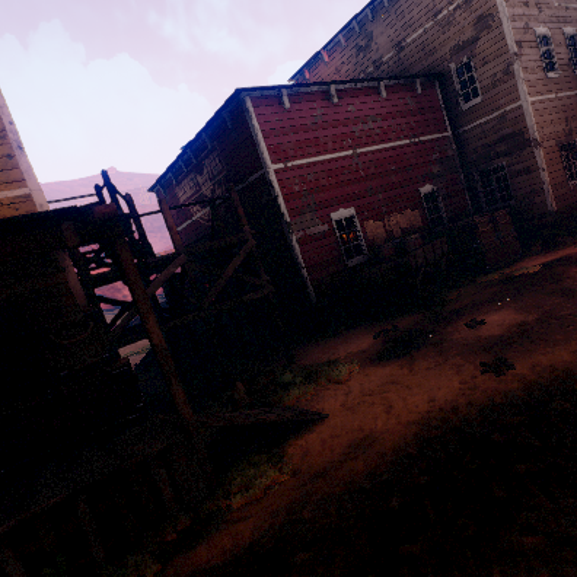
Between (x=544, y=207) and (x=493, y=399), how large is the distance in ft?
40.0

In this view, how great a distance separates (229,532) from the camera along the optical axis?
198 inches

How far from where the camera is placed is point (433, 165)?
16494 mm

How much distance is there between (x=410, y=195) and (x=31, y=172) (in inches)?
438

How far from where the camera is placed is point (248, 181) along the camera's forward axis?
1447cm

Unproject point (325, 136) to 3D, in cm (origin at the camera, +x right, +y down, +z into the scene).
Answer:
(120, -465, 1437)

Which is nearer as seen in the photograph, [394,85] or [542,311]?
[542,311]

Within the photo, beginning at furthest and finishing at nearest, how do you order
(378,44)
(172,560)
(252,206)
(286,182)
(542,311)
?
(378,44)
(252,206)
(286,182)
(542,311)
(172,560)

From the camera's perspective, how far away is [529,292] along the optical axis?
10.4 meters

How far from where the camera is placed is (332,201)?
46.8 ft

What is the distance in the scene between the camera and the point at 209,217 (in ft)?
58.8

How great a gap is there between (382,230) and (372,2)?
404 inches

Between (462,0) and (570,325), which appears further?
(462,0)

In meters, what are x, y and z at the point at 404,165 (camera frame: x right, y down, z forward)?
(4.04, -4.25, 15.80)

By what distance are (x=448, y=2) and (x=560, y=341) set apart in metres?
14.4

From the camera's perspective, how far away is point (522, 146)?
602 inches

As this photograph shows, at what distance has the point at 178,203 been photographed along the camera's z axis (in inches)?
791

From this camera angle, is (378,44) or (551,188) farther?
(378,44)

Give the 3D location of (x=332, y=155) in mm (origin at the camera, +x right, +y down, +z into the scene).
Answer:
(1429, -4097, 14415)

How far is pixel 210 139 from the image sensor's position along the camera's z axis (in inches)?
618

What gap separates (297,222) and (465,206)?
24.4 feet

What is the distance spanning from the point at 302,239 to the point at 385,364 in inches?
228

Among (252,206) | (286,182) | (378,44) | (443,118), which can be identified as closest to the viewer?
(286,182)
